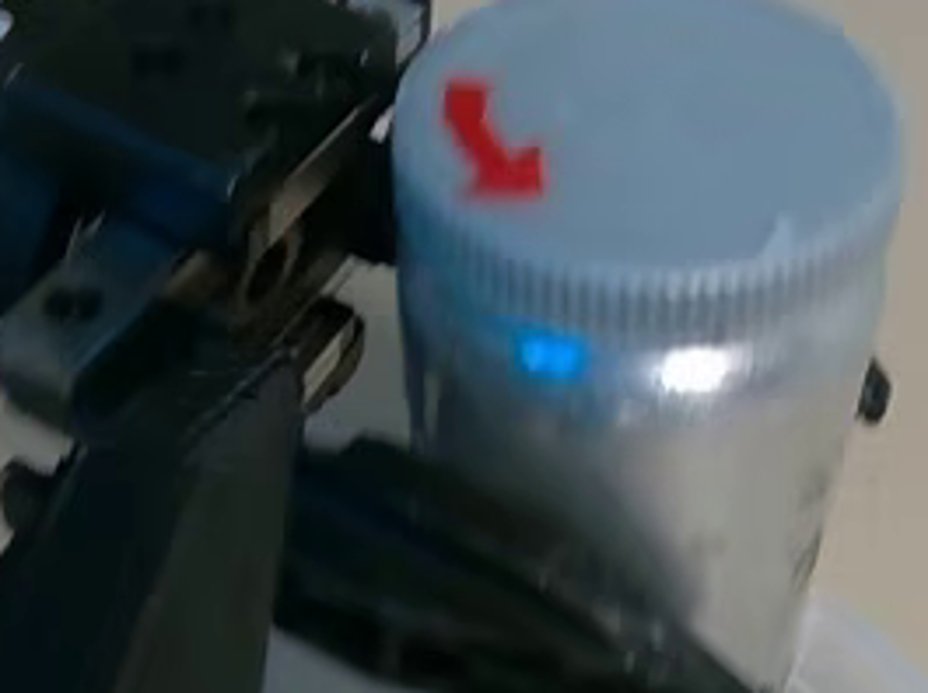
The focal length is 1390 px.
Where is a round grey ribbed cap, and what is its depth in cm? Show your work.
Pixel: (632, 155)
Endpoints: (393, 155), (901, 155)
Size in the image = 901 - 393 = 508 px
Real size ≈ 5.4 cm
Distance = focal length × real size / size in the image = 1390 × 5.4 / 508 = 14.8 cm
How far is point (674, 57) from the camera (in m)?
0.155
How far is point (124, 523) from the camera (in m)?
0.091
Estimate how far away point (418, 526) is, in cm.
15.5
